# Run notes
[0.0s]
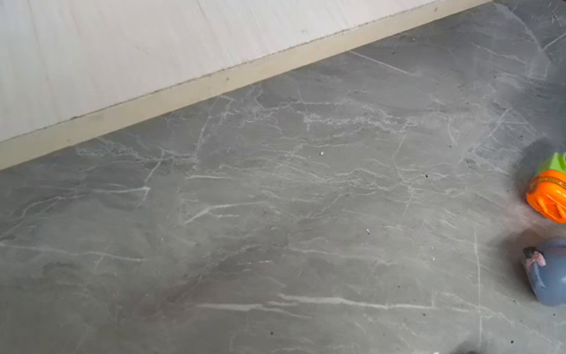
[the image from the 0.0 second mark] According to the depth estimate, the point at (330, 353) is 0.195 m from the camera.
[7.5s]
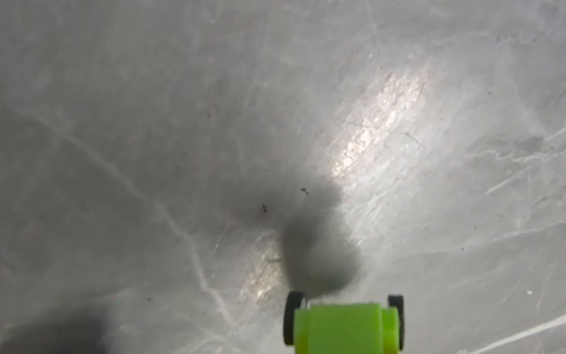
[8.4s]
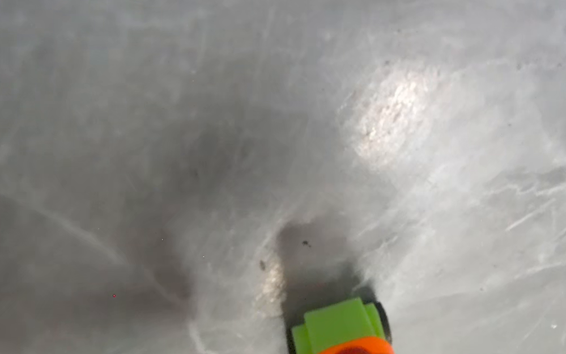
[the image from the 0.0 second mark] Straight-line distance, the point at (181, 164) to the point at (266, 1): 0.098 m.
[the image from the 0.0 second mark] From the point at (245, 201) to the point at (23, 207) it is 0.110 m.
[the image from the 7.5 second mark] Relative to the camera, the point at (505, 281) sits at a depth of 0.147 m.
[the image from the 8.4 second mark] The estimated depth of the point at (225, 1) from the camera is 0.084 m.
